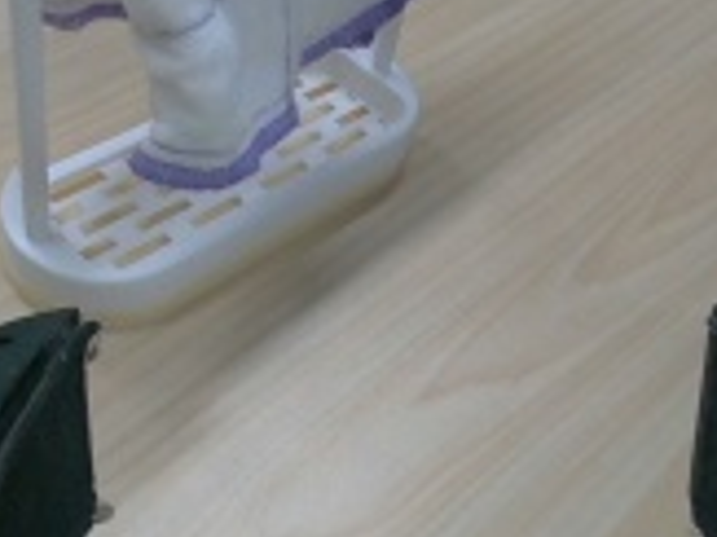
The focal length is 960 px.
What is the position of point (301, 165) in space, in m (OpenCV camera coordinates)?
(-0.021, -0.038, 0.351)

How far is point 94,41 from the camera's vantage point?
0.40 m

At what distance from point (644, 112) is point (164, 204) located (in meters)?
0.23

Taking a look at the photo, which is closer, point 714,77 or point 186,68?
point 186,68

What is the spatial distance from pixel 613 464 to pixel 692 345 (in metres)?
0.07

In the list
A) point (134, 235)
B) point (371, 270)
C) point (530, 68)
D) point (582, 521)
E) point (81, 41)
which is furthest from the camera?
point (530, 68)

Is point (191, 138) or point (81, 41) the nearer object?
point (191, 138)

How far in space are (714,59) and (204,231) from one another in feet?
0.98

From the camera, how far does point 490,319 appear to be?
0.34 m

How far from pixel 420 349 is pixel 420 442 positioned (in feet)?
0.12

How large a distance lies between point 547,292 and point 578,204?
5.3 cm

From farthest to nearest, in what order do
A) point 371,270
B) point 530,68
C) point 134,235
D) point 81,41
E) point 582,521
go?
1. point 530,68
2. point 81,41
3. point 371,270
4. point 134,235
5. point 582,521

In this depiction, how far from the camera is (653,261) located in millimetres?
372

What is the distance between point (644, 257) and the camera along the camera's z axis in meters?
0.37

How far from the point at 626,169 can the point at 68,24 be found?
0.824 feet

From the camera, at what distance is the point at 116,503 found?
0.26 m

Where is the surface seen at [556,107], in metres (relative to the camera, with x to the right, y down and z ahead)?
(0.087, -0.070, 0.426)

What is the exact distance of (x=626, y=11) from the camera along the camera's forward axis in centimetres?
49.2

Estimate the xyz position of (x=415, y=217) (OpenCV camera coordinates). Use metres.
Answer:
(0.021, -0.019, 0.362)

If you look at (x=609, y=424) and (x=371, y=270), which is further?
(x=371, y=270)

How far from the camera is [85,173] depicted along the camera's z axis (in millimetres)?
327

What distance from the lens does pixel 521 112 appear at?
419 millimetres

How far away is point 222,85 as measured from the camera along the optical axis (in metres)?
0.22
